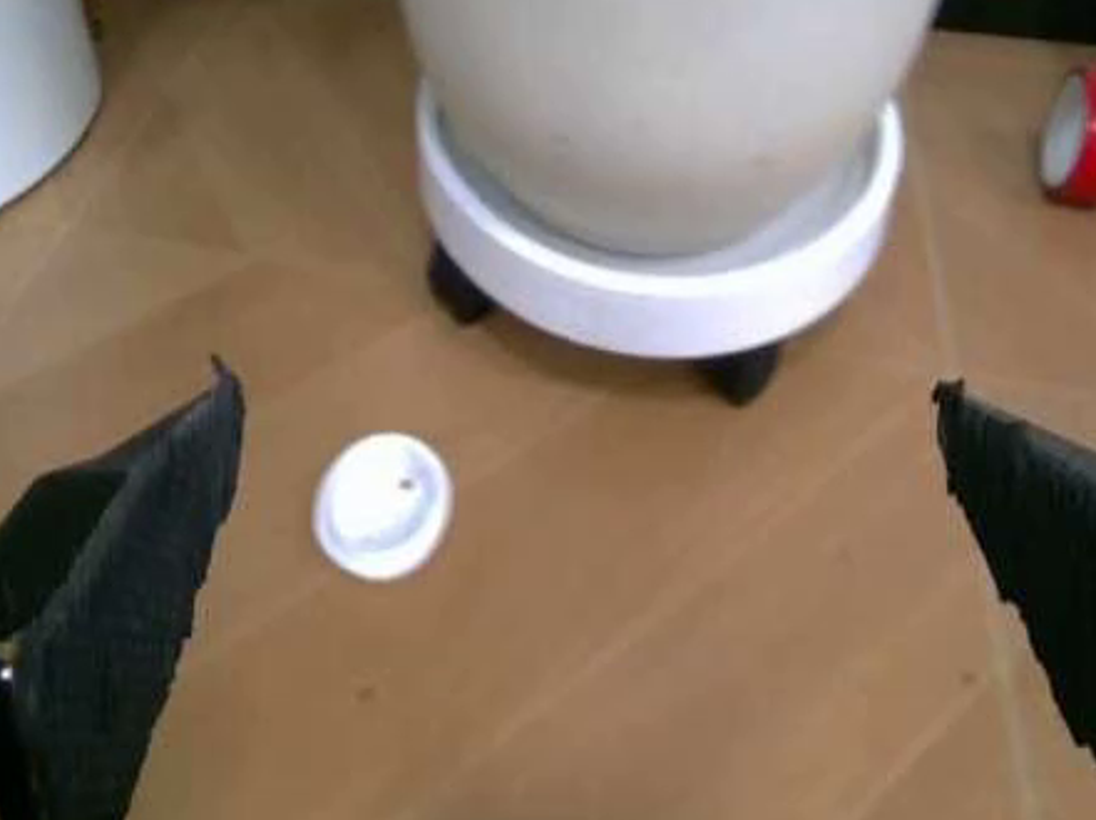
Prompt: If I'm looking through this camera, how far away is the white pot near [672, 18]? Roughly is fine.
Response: 44cm

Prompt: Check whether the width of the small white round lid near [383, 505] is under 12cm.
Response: yes

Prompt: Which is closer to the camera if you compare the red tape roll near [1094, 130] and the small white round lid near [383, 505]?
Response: the small white round lid

